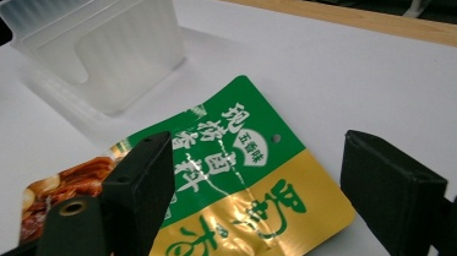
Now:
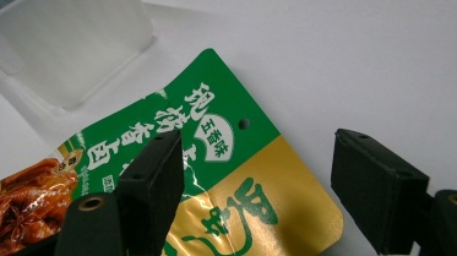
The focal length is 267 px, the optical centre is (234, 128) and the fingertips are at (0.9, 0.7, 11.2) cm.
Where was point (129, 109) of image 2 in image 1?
[173, 119]
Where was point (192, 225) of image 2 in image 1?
[239, 213]
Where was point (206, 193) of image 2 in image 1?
[248, 189]
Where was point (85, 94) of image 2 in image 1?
[125, 103]
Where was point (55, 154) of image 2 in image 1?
[108, 154]
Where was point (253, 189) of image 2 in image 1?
[285, 187]
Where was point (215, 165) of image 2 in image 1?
[253, 169]
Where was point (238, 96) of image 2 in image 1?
[269, 116]
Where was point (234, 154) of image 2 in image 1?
[269, 161]
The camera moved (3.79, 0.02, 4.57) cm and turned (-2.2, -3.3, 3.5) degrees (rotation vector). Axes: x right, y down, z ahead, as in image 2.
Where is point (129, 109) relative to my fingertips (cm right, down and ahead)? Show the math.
Match in image 1: (173, 119)
Lens distortion: small
With the camera's turn undone = (173, 119) rotated by (2.2, 3.3, -3.5) degrees = (188, 112)
Shift in x = 188 - 129 = 59 px
Pixels from centre = 188 - 234 = -46 px
Depth = (focal length * move right - pixels from centre * move ahead) / shift = (267 * 3.79 - (-46) * 4.57) / 59 = (1011.93 - (-210.22)) / 59 = 1222.15 / 59 = 20.7 cm
Right of the camera = (x - centre x) * depth / focal length = (129 - 234) * 20.7 / 267 = -8.1 cm
Down from the camera = (y - centre y) * depth / focal length = (109 - 128) * 20.7 / 267 = -1.5 cm
Offset = (right, down, depth) - fingertips = (-8.1, -1.5, 20.7) - (0.9, 0.7, 11.2) = (-9.0, -2.2, 9.5) cm
Between the fingers? no
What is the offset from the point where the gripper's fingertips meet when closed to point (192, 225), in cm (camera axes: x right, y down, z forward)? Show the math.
Match in image 1: (239, 213)
Lens distortion: small
With the camera's turn undone = (239, 213) rotated by (2.2, 3.3, -3.5) degrees = (259, 201)
Shift in x = 259 - 192 = 67 px
Pixels from centre = 259 - 234 = 25 px
Depth = (focal length * move right - pixels from centre * move ahead) / shift = (267 * 3.79 - 25 * 4.57) / 67 = (1011.93 - 114.25) / 67 = 897.68 / 67 = 13.4 cm
Right of the camera = (x - centre x) * depth / focal length = (192 - 234) * 13.4 / 267 = -2.1 cm
Down from the camera = (y - centre y) * depth / focal length = (225 - 128) * 13.4 / 267 = 4.9 cm
Offset = (right, down, depth) - fingertips = (-2.1, 4.9, 13.4) - (0.9, 0.7, 11.2) = (-3.0, 4.2, 2.2) cm
Between the fingers? no
